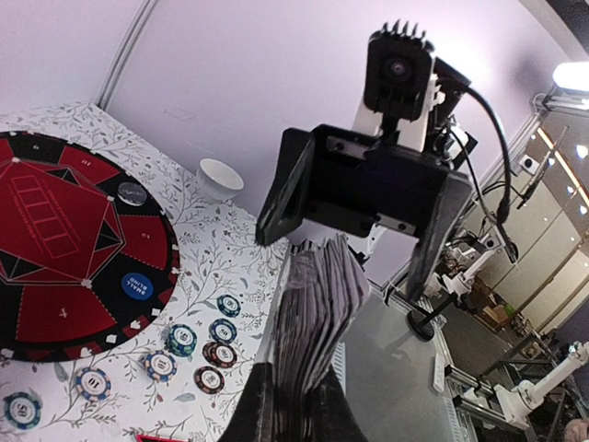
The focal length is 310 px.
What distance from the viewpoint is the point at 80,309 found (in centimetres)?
31.8

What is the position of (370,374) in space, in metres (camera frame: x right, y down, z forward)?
(0.158, 0.316, 0.562)

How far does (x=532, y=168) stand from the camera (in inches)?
25.91

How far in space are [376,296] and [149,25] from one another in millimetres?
1004

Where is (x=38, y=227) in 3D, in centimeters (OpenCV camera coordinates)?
(-36.9, 1.6, 35.4)

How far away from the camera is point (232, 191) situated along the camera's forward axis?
70.3 centimetres

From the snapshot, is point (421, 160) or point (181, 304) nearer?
point (421, 160)

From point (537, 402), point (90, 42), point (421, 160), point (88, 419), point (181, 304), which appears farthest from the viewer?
point (537, 402)

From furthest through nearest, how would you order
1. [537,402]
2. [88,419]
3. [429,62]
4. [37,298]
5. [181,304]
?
[537,402] > [181,304] > [37,298] > [88,419] > [429,62]

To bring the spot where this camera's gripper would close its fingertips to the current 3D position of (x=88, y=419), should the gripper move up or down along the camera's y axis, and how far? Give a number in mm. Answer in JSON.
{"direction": "down", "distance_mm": 155}

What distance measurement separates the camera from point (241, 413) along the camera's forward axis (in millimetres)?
62

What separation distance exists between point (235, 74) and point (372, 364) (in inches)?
29.57

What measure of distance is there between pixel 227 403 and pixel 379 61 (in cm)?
40.1

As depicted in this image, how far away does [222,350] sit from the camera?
1.331ft

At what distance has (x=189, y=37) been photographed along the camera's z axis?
70.5 cm

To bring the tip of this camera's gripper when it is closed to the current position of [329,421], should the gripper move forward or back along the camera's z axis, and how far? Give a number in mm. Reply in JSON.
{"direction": "back", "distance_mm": 33}

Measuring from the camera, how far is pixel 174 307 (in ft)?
1.399

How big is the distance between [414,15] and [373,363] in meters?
0.808

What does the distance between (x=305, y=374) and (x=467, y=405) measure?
836 millimetres

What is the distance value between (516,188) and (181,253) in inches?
33.16

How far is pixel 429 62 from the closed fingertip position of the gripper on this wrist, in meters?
0.149

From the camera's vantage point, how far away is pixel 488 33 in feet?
1.955

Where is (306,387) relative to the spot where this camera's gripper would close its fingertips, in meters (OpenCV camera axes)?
(0.003, -0.008, -0.021)

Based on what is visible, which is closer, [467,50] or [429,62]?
[429,62]

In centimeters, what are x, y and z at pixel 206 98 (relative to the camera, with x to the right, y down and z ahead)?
(-22.4, -30.9, 76.6)

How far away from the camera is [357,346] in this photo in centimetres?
61.7
